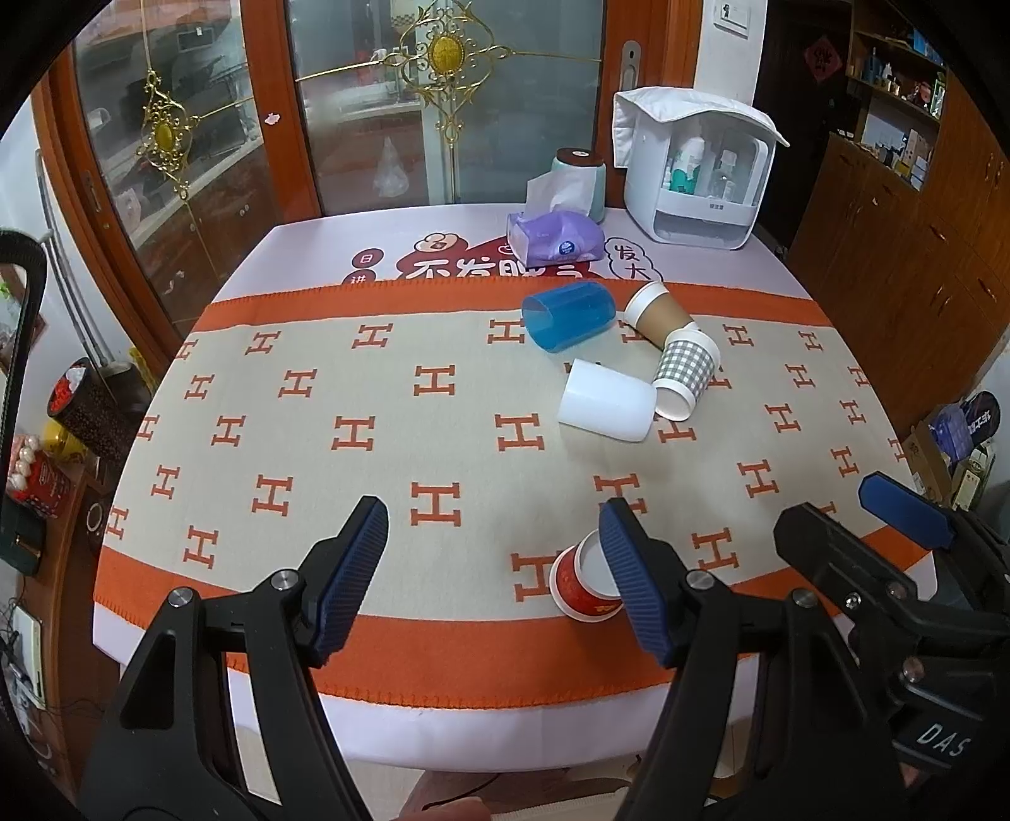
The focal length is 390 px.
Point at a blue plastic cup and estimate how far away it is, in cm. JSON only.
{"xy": [566, 314], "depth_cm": 44.4}
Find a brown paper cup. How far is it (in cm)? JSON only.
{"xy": [654, 312], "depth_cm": 45.0}
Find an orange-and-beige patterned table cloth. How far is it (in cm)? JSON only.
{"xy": [411, 391], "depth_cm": 43.6}
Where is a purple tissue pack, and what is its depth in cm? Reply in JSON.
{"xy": [555, 237], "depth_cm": 56.7}
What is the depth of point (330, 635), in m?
0.070
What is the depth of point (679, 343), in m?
0.403
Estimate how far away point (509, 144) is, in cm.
70.4
